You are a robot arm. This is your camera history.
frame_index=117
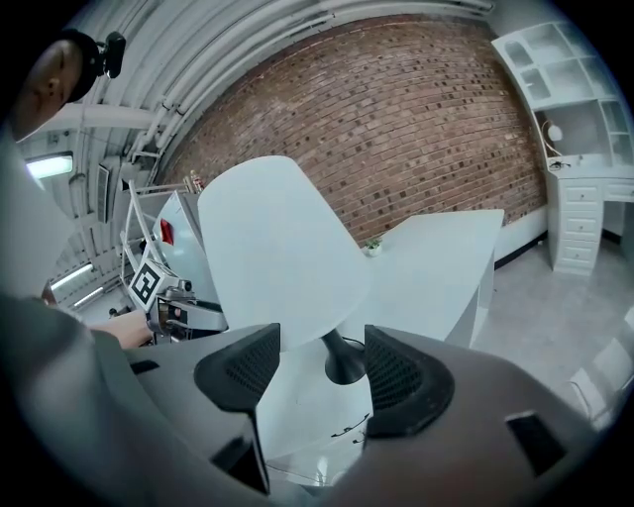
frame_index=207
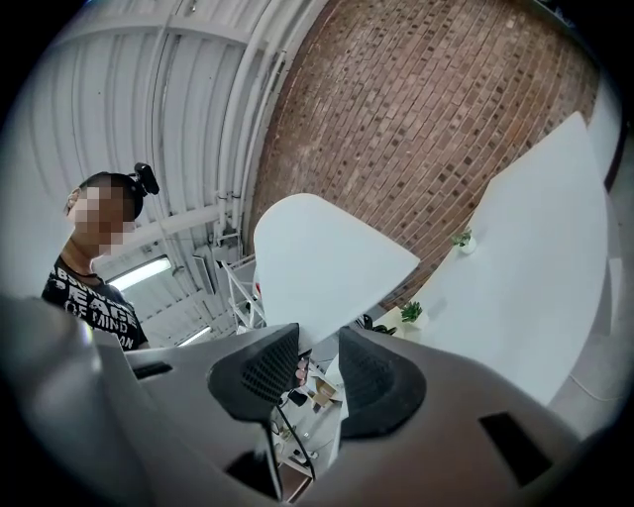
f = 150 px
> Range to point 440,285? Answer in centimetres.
46.0 centimetres
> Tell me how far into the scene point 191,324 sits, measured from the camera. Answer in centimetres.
328.4 centimetres
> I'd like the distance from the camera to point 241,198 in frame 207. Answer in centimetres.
169.3 centimetres
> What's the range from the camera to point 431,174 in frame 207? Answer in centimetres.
71.4 centimetres
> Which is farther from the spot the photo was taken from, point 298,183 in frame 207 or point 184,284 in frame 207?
point 184,284 in frame 207
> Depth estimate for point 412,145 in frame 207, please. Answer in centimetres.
70.7 centimetres
